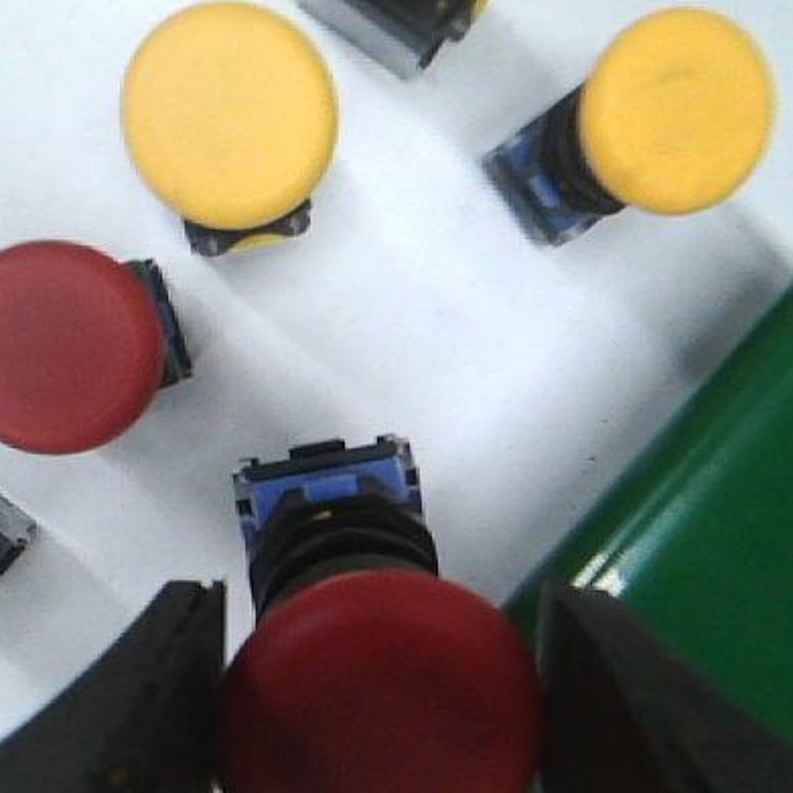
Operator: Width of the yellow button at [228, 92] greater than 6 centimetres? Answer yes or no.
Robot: No.
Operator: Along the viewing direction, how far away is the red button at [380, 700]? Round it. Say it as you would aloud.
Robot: Eleven centimetres.
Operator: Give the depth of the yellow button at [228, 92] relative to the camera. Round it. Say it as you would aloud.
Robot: Eighteen centimetres.
